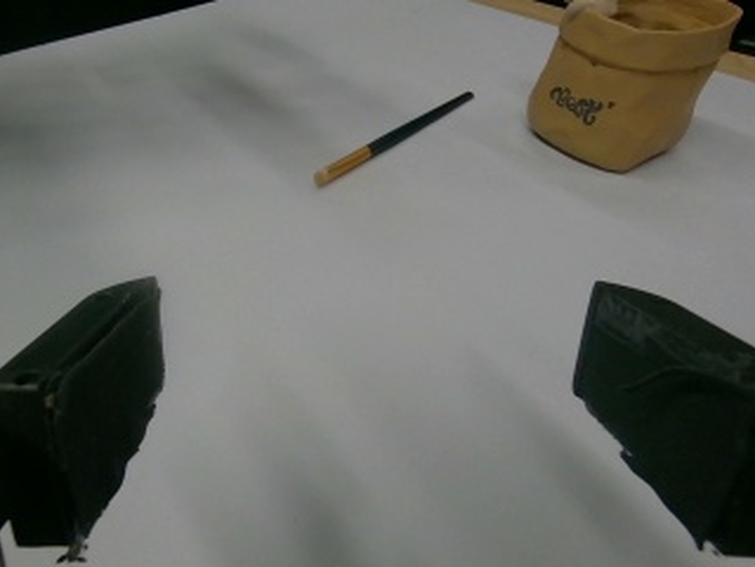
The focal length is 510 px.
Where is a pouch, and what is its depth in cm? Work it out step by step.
Location: (631, 88)
Edges: (554, 41), (696, 98)
Span in pixels = √((696 − 554)² + (98 − 41)²) = 153 px
Actual span ≈ 7.7 cm
Depth = focal length × actual span / span in pixels = 510 × 7.7 / 153 = 25.7 cm
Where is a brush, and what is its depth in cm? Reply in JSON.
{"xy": [397, 140], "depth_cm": 32.5}
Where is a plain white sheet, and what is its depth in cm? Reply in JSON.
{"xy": [291, 355], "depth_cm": 21.4}
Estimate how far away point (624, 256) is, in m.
0.239
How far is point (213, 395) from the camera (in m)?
0.203
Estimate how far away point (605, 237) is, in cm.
25.0
